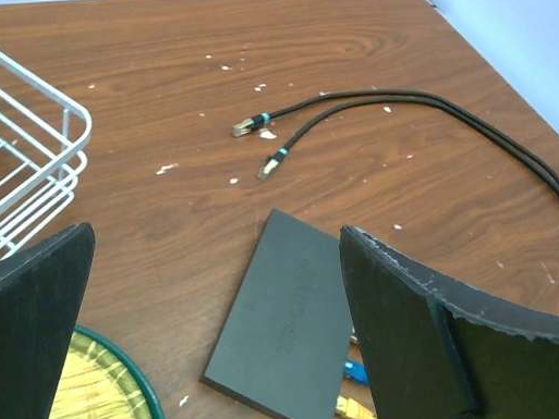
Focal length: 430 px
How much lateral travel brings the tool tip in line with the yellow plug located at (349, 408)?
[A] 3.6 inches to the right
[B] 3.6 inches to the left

A

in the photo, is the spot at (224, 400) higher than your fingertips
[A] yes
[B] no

B

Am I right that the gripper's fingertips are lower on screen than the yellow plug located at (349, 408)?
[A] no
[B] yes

A

